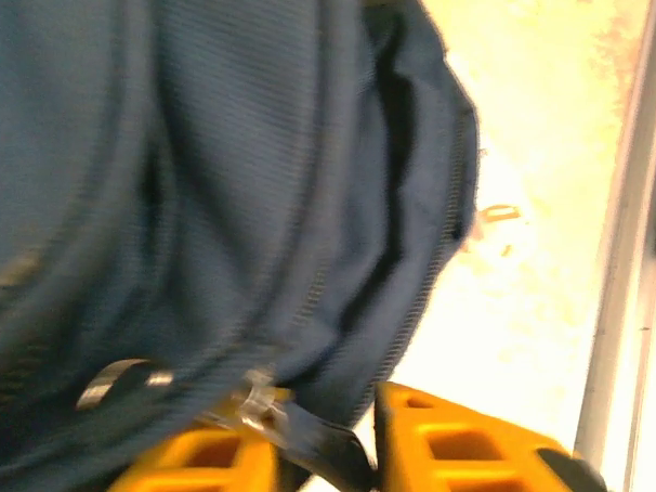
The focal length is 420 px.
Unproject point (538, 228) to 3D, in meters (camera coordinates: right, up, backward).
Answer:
(0.122, 0.010, -0.244)

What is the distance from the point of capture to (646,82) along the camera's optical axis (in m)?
0.347

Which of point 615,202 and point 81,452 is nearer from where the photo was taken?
point 81,452

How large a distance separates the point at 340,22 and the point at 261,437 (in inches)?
2.83

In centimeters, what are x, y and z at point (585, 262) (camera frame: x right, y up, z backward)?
(15.0, -1.0, -24.5)

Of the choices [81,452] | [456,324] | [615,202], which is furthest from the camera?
[615,202]

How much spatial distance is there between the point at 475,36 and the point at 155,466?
0.327 meters

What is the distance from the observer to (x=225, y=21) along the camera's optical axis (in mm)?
69

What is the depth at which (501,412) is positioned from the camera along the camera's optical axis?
19.2cm

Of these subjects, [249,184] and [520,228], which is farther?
[520,228]

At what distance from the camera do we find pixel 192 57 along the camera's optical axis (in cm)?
6.8

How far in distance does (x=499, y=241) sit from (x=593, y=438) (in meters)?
0.106

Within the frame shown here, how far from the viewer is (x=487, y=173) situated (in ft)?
0.814

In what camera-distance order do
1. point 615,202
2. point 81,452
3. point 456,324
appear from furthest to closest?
point 615,202 → point 456,324 → point 81,452

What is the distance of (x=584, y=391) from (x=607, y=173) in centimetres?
15.5

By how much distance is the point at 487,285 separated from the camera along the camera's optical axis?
8.56 inches

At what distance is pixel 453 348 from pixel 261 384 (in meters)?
0.145

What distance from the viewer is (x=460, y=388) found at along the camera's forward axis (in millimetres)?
191

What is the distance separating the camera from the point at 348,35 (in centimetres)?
7.4

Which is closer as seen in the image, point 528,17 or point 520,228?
point 520,228

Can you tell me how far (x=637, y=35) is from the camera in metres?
0.373

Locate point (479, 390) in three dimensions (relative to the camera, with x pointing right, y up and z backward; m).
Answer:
(0.070, -0.067, -0.193)
